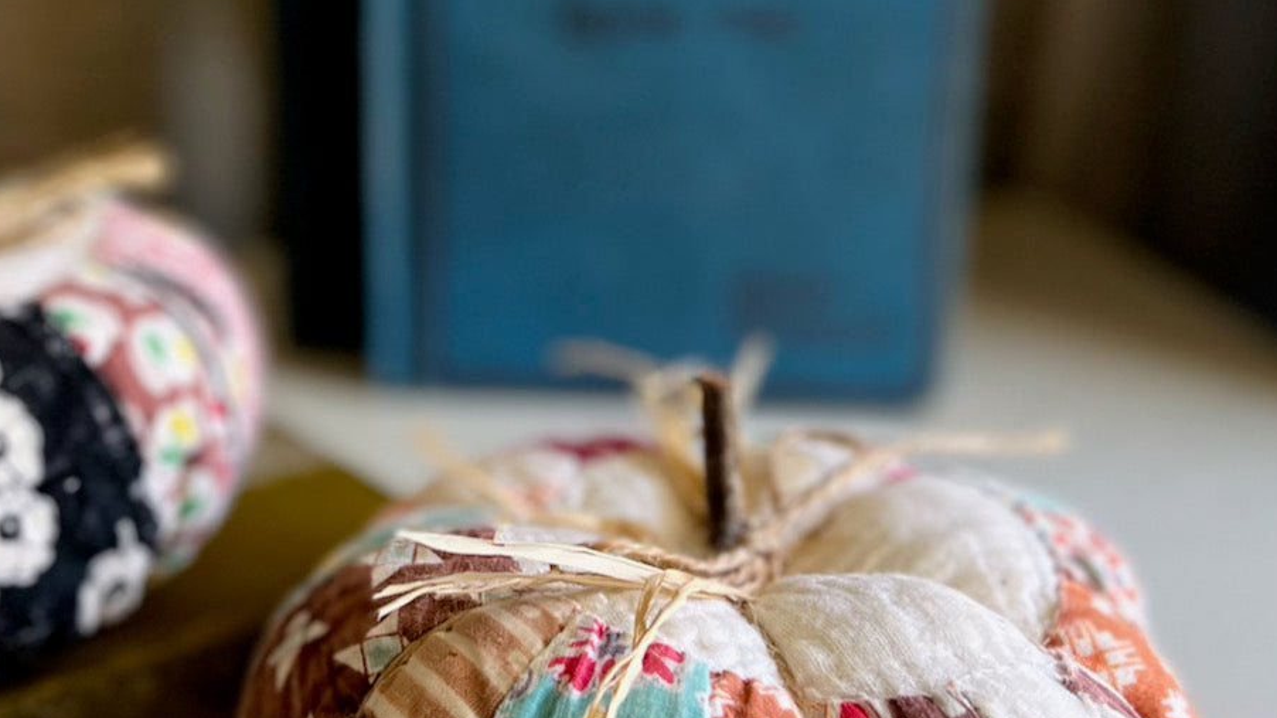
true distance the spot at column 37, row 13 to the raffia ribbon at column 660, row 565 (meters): 0.38
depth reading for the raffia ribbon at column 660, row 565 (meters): 0.45
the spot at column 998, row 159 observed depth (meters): 0.86
